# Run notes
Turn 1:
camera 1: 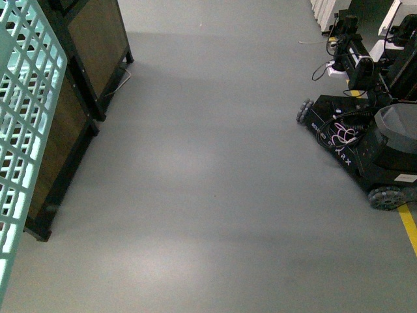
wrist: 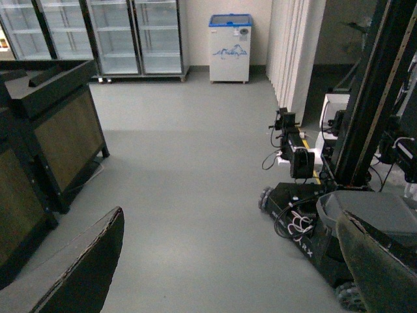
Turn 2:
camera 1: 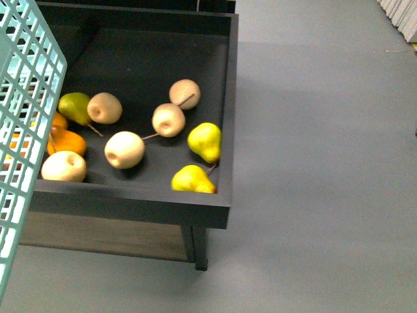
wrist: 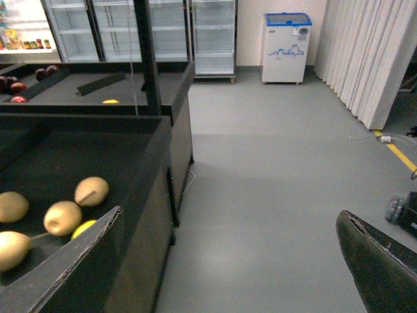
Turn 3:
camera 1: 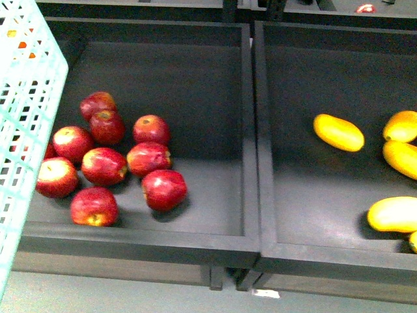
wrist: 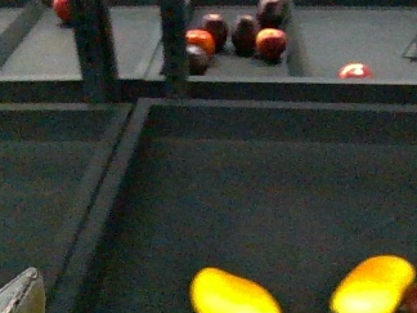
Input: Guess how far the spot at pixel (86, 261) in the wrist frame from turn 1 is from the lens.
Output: 7 cm
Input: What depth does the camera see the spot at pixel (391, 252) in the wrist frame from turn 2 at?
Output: 7 cm
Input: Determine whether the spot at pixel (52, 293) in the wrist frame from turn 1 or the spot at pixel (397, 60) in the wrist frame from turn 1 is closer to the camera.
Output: the spot at pixel (52, 293) in the wrist frame from turn 1
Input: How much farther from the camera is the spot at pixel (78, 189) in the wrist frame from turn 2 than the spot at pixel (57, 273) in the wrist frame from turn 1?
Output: 64 cm
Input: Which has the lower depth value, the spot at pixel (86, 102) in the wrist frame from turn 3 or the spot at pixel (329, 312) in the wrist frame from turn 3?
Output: the spot at pixel (329, 312) in the wrist frame from turn 3
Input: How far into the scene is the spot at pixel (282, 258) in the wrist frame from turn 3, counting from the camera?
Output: 68 cm
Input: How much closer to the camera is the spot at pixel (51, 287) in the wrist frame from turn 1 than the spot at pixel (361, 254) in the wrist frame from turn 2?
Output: 2 cm
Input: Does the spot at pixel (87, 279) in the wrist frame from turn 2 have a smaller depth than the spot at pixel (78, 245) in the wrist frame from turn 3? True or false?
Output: true
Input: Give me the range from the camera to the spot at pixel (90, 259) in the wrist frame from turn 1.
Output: 8 cm
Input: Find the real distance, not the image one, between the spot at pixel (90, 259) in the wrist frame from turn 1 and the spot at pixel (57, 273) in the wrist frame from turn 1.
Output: 1 cm
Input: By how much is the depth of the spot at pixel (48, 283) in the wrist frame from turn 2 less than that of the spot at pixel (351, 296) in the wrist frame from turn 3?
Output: 50 cm
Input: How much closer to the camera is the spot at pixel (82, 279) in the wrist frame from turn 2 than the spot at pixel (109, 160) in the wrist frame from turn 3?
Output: 72 cm
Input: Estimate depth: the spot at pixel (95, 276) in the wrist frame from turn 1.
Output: 8 cm
